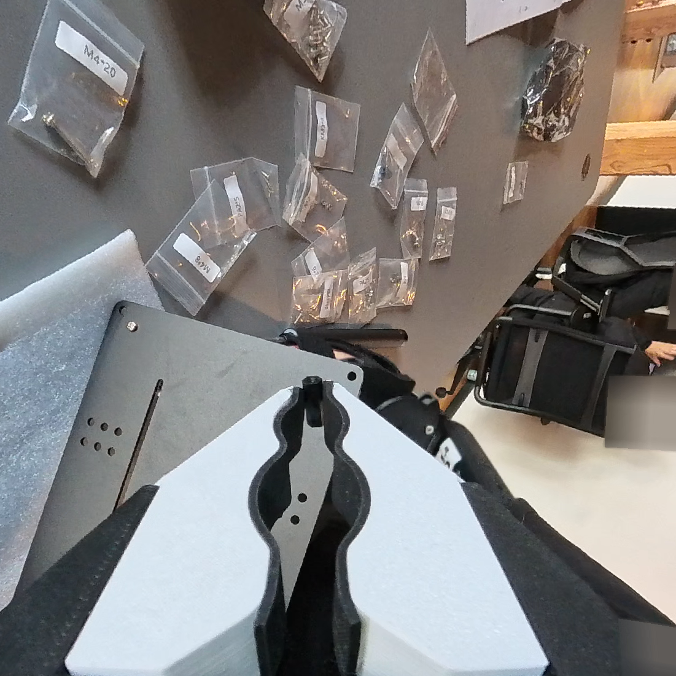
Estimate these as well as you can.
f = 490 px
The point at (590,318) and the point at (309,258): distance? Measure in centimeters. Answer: Looks like 272.8 centimeters.
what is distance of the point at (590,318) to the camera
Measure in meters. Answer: That's 2.734 meters.
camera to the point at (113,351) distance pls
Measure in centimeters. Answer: The camera is 24.1 centimeters from the point at (113,351).
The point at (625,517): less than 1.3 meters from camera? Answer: No.
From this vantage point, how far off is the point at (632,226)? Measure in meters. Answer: Around 5.015 meters.
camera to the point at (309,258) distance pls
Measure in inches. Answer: 14.1 inches, roughly.
